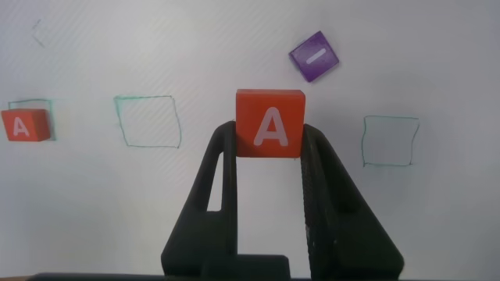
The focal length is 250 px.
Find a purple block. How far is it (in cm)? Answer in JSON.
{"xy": [313, 55], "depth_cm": 20.5}
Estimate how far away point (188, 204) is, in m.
0.083
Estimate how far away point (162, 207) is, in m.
0.269
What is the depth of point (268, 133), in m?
0.113
